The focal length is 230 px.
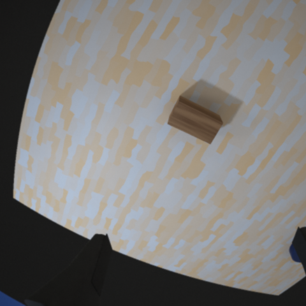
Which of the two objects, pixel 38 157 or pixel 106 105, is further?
pixel 38 157

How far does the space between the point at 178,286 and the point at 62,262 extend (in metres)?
1.18

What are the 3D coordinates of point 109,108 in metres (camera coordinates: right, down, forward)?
(-0.059, -0.058, 0.297)

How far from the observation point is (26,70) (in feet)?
3.81

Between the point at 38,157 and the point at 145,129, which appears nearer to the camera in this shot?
the point at 145,129

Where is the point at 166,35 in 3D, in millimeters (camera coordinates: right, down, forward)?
(11, -138, 245)

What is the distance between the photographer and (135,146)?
0.32 meters

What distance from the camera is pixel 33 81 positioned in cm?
29.2

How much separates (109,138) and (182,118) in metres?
0.11

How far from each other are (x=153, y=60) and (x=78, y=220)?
1.021ft

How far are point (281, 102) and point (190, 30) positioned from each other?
150 mm

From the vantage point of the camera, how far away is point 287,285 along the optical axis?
453 mm

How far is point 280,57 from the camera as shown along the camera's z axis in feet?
0.76

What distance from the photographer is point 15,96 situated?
1.25 meters

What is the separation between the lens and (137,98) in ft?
0.94

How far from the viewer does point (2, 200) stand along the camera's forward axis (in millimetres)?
1714
